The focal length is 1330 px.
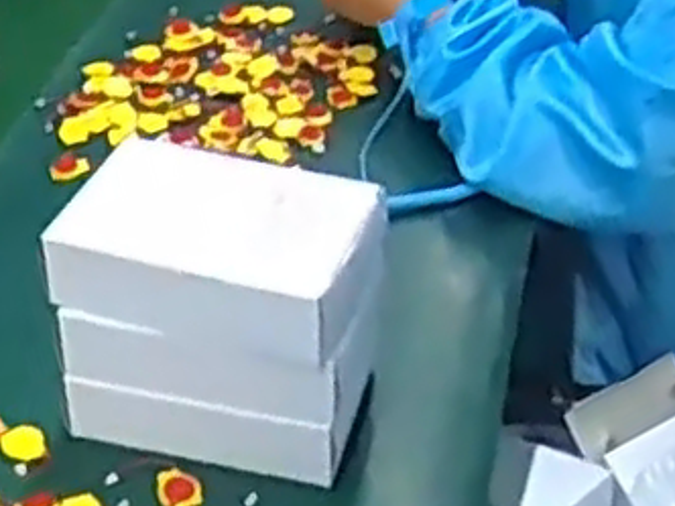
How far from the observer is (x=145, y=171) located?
0.640 meters

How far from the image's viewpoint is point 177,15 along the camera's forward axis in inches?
41.27

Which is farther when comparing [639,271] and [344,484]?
[639,271]

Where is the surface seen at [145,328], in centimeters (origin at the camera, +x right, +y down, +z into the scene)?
(-9.0, 3.5, 62.3)

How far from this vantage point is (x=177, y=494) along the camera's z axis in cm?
64.1

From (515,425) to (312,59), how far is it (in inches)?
12.28

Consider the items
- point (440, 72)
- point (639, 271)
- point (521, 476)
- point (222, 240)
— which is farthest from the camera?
point (639, 271)

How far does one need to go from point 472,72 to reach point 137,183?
311 millimetres

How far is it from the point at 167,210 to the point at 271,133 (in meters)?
0.293

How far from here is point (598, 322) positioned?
1.070 m

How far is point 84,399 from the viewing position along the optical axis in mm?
664

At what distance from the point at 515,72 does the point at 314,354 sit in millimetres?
333

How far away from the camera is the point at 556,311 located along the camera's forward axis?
41.89 inches

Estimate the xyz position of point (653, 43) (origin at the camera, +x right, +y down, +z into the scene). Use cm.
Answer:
(19.3, -12.8, 81.4)

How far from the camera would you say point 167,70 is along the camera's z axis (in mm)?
974

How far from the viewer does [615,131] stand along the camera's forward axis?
803mm

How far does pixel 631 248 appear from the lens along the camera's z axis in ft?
3.251

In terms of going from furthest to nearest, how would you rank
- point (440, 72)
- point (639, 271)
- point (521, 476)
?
point (639, 271), point (440, 72), point (521, 476)

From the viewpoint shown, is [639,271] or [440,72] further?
[639,271]

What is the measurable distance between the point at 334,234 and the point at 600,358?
20.04 inches

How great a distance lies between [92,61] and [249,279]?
1.481 feet

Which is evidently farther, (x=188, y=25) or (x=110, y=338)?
(x=188, y=25)

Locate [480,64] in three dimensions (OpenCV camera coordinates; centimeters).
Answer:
(9.4, -12.4, 87.1)
